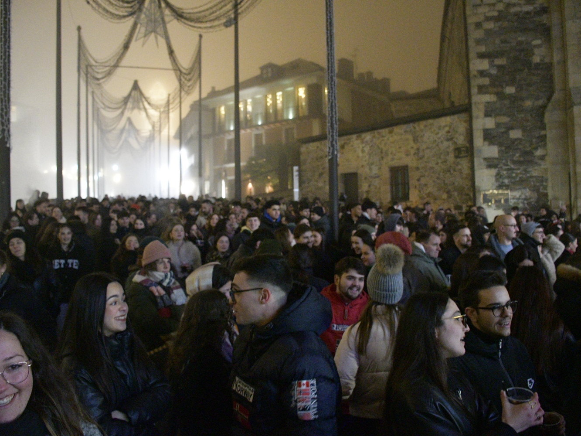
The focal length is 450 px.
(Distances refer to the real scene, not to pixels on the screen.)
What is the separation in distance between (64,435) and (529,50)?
2073 cm

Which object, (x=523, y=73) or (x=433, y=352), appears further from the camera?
(x=523, y=73)

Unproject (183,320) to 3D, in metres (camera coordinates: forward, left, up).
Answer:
(3.02, 0.71, -0.68)

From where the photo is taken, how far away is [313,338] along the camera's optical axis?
223cm

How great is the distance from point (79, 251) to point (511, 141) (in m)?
16.8

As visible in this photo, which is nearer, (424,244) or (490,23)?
(424,244)

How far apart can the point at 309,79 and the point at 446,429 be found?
49311mm

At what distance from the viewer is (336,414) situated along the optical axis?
217 cm

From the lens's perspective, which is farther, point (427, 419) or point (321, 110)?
point (321, 110)

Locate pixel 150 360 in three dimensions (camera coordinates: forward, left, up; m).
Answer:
(2.75, 0.85, -0.86)

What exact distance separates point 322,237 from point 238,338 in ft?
15.5

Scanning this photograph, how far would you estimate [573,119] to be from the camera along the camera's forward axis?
16.9m

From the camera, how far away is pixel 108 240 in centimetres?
881

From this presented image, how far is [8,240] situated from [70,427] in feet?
15.0

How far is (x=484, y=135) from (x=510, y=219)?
12.9 m

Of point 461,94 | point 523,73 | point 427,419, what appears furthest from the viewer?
point 461,94

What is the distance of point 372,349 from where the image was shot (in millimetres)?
2896

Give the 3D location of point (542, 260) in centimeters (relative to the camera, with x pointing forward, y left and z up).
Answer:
(572, -318, -54)

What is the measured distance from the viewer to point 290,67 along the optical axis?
53499mm

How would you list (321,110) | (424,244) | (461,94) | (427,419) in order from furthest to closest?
(321,110) > (461,94) > (424,244) > (427,419)

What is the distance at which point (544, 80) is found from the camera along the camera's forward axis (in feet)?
58.9

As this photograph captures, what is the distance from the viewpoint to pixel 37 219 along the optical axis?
9037 millimetres

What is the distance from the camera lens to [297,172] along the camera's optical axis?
2465 cm
